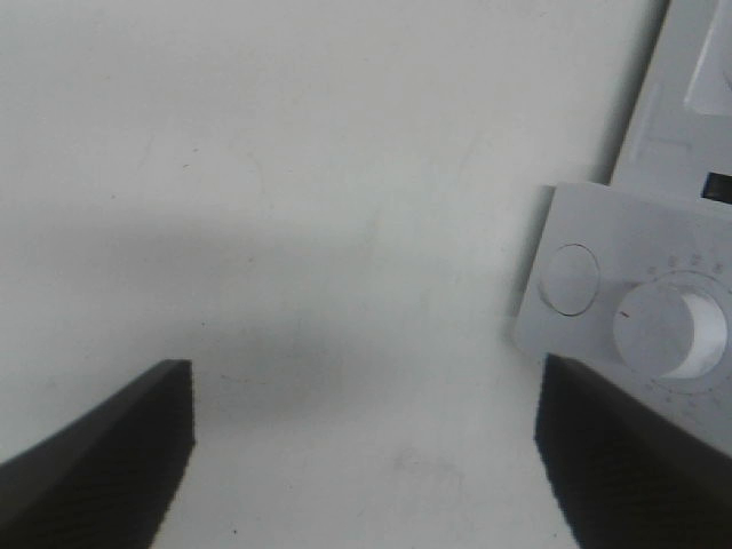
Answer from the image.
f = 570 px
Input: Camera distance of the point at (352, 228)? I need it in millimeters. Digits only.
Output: 280
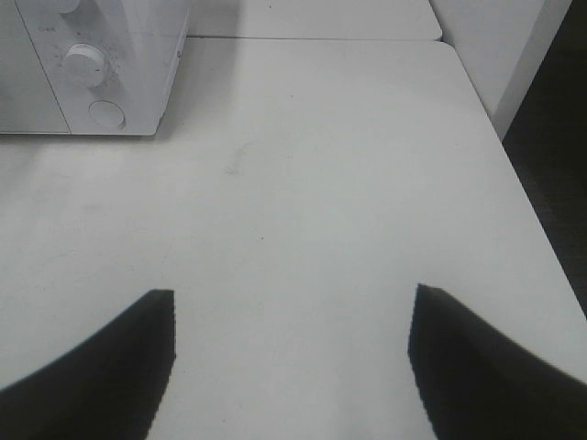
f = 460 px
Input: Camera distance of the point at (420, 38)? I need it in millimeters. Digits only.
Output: 704
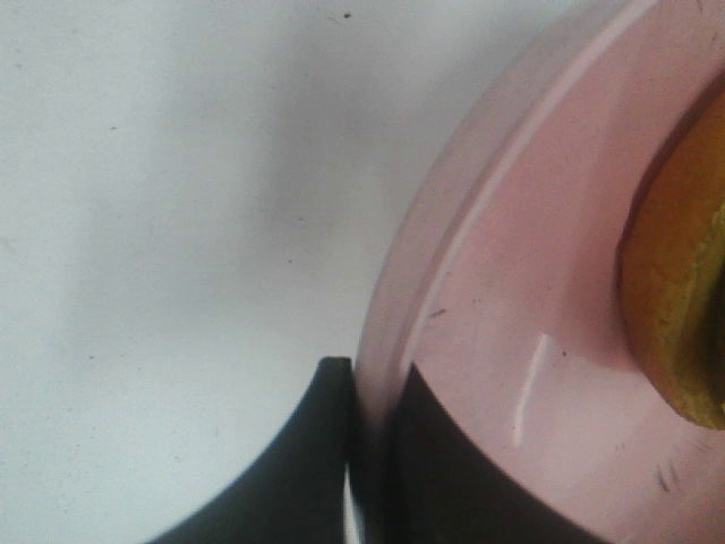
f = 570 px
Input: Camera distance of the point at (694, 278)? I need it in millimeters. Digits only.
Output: 135
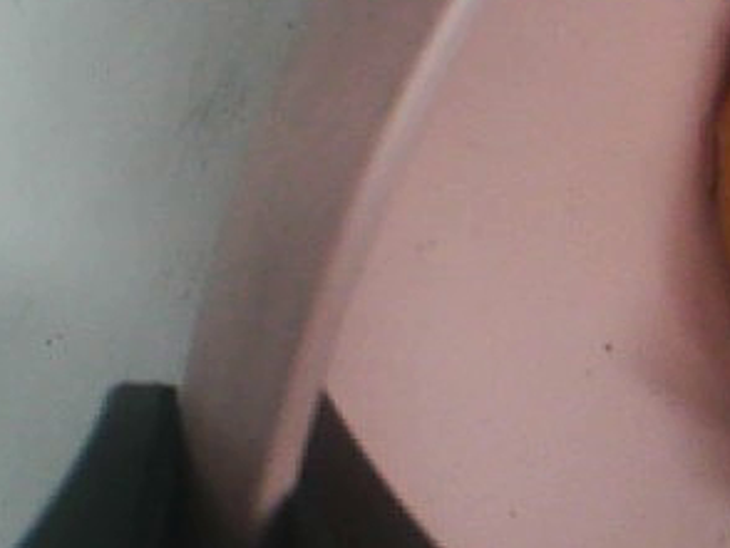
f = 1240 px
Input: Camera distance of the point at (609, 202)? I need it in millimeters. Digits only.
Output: 146
